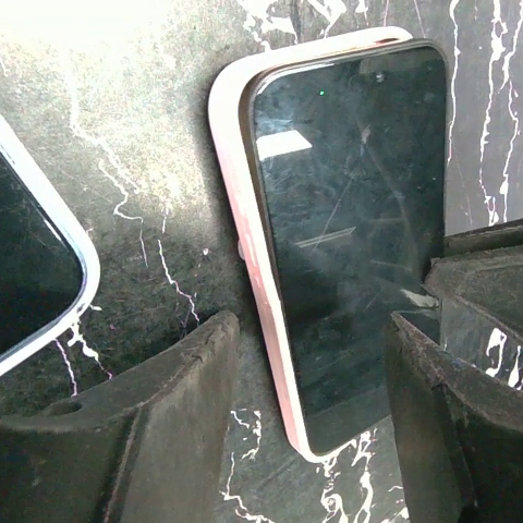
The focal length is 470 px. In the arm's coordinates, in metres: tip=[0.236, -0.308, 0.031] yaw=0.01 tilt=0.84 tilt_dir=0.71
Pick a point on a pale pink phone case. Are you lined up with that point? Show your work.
Pale pink phone case: pixel (230, 185)
Spot straight below the gripper: (293, 314)
Offset right in the picture ~ -0.020 m
Offset up in the picture ~ 0.045 m
Picture right, in the arm's axes = (cos(yaw), sin(yaw)) = (cos(0.01), sin(0.01)) = (1.000, 0.010)
Picture up, in the arm's axes = (-sin(yaw), cos(yaw)) = (-0.010, 1.000)
Move = offset right * picture right + offset up * picture up = -0.020 * (1.000, 0.010) + 0.045 * (-0.010, 1.000) = (-0.020, 0.045) m
Goal = tip + move = (0.236, -0.308) + (-0.020, 0.045) = (0.216, -0.263) m
Distance to move = sqrt((-0.020)**2 + 0.045**2) = 0.049 m
Lined up (within 0.02 m)? 0.049 >= 0.02, so no
